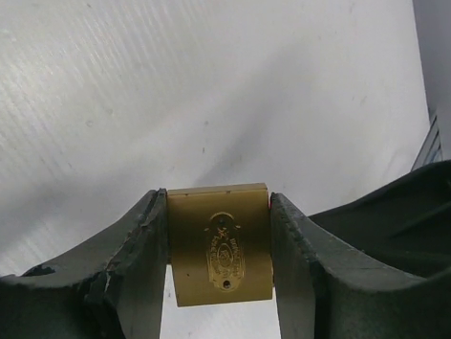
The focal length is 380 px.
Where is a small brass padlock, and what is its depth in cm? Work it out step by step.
Pixel: (217, 223)
Edges: (216, 187), (224, 303)
Size in the image = sqrt((224 - 216)^2 + (303 - 187)^2) = 116 px
True size ≈ 4.7 cm
Depth = focal length * true size / size in the image = 380 * 4.7 / 116 = 15.4 cm
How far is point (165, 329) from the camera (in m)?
0.22
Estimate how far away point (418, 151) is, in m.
0.55
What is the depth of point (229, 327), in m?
0.26
